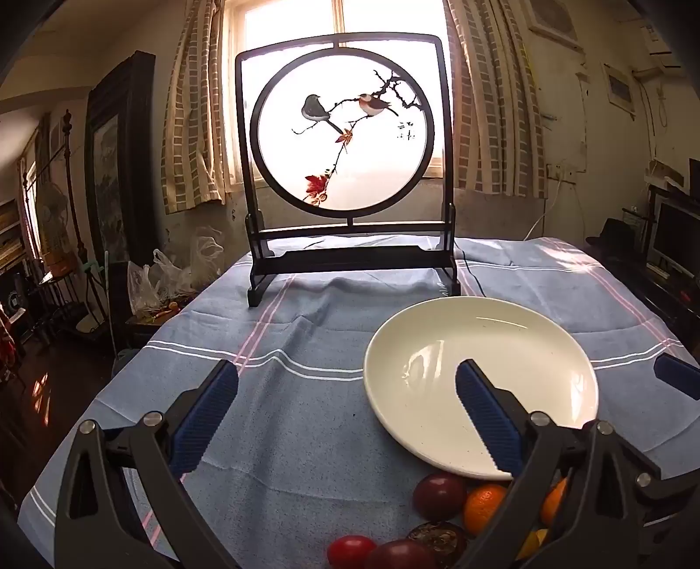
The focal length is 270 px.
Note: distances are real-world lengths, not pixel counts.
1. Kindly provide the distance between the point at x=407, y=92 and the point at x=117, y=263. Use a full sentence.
The real-world distance between the point at x=407, y=92 and the point at x=117, y=263 is approximately 1.637 meters.
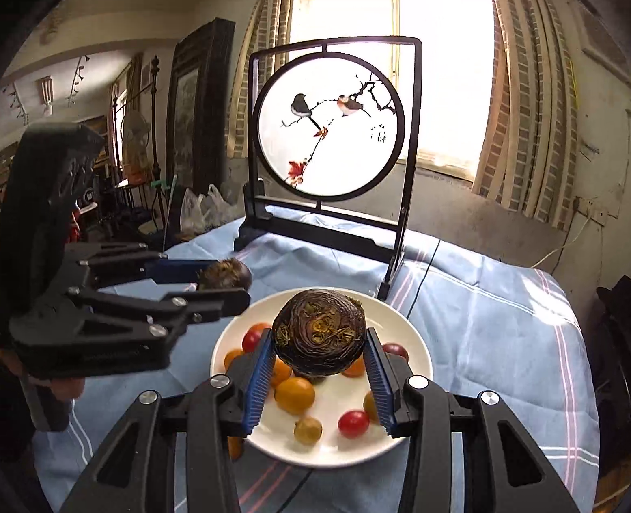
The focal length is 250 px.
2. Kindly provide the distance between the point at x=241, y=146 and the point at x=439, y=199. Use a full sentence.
The real-world distance between the point at x=241, y=146 and the point at x=439, y=199 is approximately 0.983 meters.
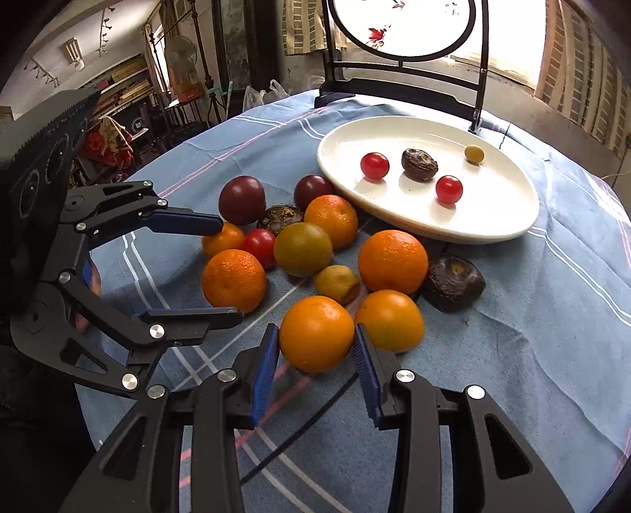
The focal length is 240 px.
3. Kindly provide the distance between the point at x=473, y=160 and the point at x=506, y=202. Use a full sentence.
The real-world distance between the point at x=473, y=160 and the point at x=506, y=202 is approximately 0.082 meters.
